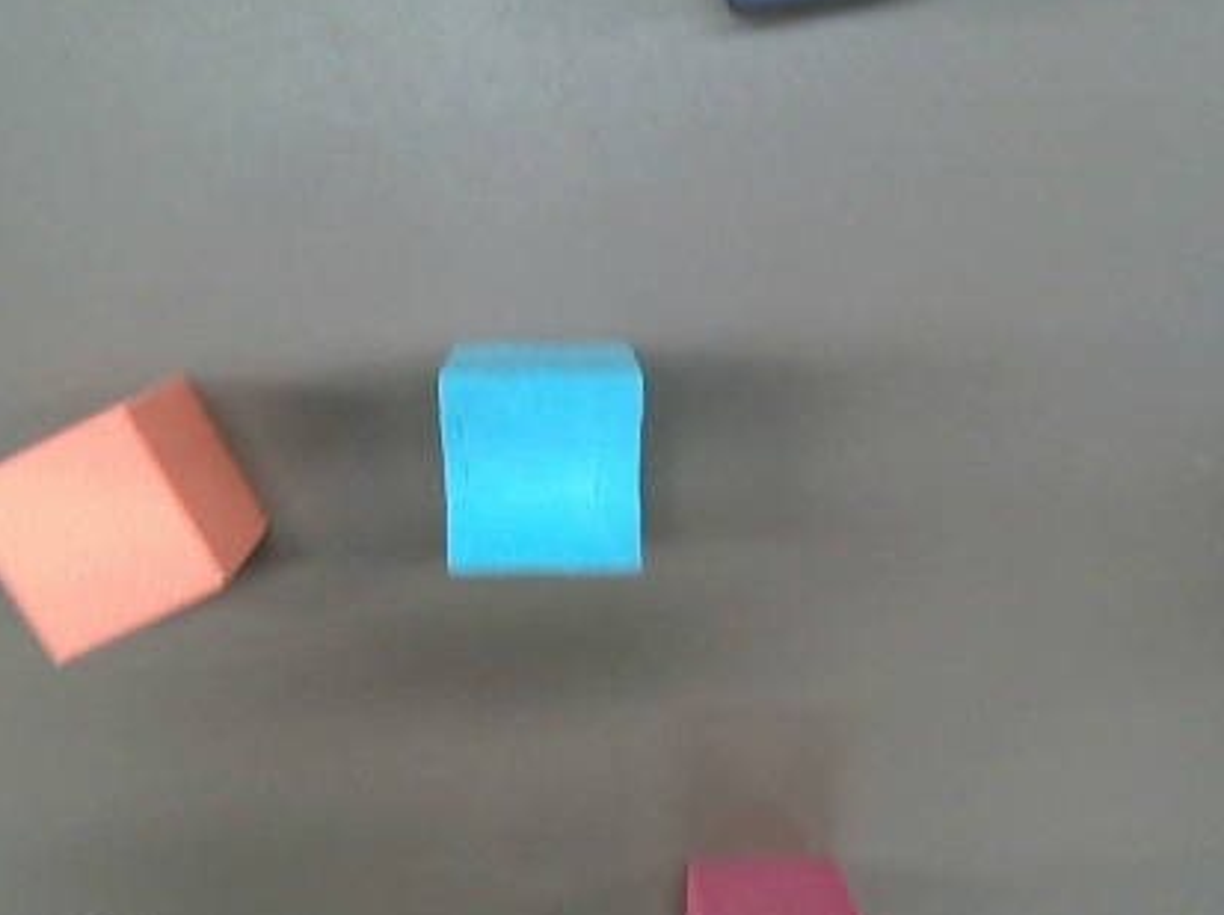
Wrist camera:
(1) Does the resting block at (125, 516) measure less than 20 cm from side to side?
Solution: yep
(2) From the camera, how far is the light-blue block at (540, 419)?
Solution: 33.5 cm
